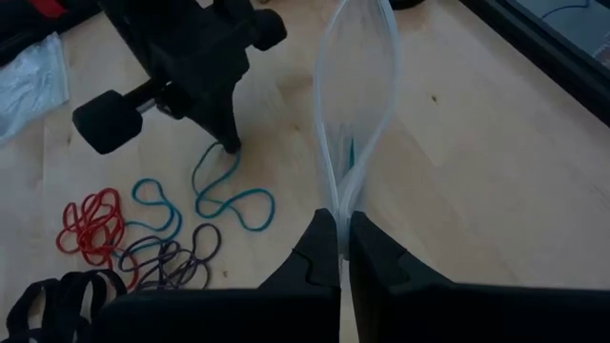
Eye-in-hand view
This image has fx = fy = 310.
[INFO] the surface at [166, 78]-the surface at [314, 204] closer to camera: The surface at [166, 78]
[INFO] the surface at [536, 156] depth (from camera): 24.1 centimeters
[INFO] the surface at [93, 162] depth value: 35.9 centimeters
